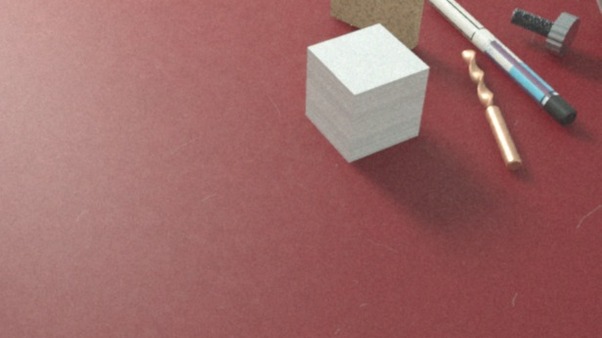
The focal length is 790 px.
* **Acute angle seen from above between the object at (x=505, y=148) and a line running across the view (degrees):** 84
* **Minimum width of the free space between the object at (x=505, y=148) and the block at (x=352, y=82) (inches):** 1.5
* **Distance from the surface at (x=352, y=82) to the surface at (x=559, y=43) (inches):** 5.9
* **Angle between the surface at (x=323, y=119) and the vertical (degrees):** 0
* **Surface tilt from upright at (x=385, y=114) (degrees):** 0
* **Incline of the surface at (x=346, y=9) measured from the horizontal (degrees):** 90
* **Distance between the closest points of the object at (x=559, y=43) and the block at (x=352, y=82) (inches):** 4.0
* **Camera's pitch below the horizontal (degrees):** 43
